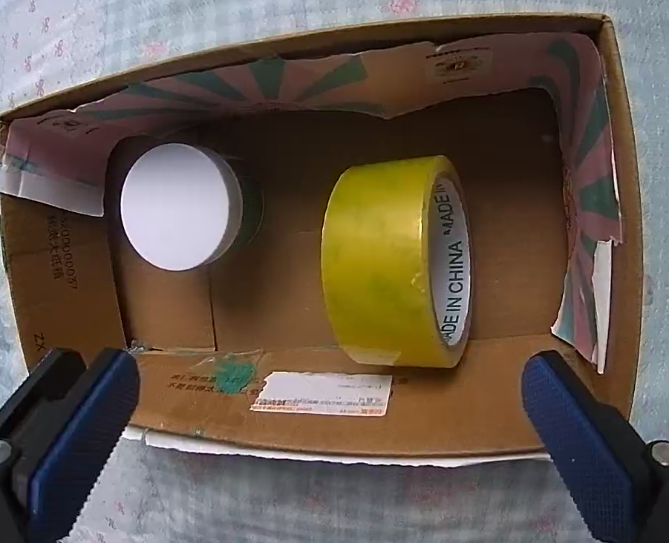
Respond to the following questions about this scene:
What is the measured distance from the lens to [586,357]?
0.587 ft

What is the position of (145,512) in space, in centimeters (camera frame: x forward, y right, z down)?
(35.3, -17.2, 22.8)

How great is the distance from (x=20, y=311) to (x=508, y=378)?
0.274m

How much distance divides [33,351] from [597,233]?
1.013ft

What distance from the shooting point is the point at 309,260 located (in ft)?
0.885

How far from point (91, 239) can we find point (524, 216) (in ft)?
0.902

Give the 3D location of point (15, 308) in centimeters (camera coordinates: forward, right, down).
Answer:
(22.3, -19.0, 2.7)

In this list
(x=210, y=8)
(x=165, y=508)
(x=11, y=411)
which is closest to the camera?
(x=11, y=411)

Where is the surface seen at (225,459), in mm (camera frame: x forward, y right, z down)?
(316, -81, 143)

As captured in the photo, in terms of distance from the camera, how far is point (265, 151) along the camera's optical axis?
262 mm

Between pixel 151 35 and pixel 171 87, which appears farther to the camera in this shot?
pixel 151 35

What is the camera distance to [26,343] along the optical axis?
22.8 cm

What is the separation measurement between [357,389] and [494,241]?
0.107 metres

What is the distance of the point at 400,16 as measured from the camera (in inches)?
9.04

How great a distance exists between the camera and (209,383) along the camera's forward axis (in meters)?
0.241

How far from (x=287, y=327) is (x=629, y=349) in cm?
19.7

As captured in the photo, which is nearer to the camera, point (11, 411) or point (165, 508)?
point (11, 411)

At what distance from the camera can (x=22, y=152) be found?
22.0 centimetres

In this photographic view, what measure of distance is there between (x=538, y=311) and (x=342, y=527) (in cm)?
20.8

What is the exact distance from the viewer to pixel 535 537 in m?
0.264

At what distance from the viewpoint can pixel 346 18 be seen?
0.779 ft

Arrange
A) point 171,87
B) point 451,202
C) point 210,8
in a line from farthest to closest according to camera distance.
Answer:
point 210,8 → point 451,202 → point 171,87

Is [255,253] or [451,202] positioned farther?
[255,253]
